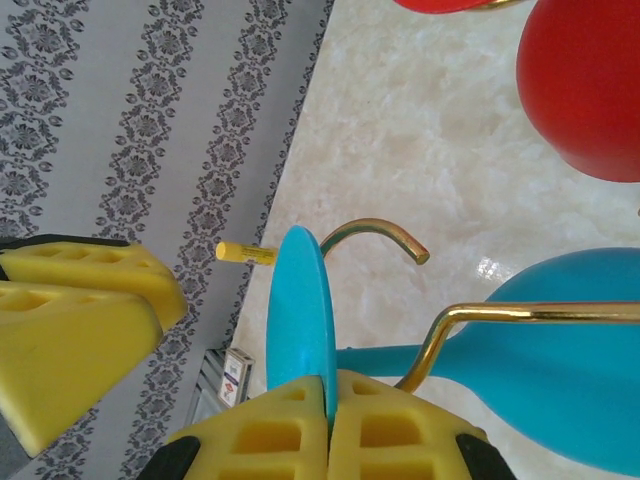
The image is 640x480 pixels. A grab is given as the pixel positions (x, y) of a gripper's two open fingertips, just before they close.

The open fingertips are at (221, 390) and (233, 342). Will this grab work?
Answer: No

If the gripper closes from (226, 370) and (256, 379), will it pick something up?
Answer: Yes

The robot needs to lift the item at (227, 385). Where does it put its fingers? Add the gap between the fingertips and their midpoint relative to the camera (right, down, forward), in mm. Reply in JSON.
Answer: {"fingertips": [[234, 403], [244, 350]], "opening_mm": 90, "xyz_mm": [-134, 221, 651]}

